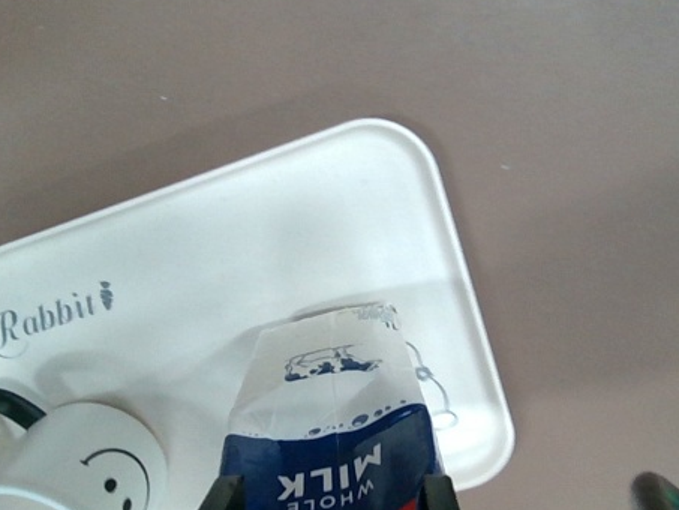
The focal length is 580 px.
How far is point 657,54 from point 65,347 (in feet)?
1.149

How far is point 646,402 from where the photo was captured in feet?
1.059

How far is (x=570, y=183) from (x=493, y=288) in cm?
6.7

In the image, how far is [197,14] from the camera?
0.288 m

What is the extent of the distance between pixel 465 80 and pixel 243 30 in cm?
11.0

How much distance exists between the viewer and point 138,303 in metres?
0.328

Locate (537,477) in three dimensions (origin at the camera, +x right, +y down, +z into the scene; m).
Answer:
(0.122, 0.138, 0.344)

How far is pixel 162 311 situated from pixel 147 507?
0.110 m

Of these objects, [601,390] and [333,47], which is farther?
[601,390]

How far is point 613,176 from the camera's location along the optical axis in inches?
11.44

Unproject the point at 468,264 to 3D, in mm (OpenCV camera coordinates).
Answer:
(70, 5, 310)

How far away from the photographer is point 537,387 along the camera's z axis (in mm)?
327

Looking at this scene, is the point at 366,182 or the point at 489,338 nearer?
the point at 366,182

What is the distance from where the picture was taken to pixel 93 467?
297mm

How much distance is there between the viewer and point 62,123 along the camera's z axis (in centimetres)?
30.8

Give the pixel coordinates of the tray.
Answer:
[263, 246]

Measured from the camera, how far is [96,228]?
31.9 centimetres

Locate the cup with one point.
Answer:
(39, 506)
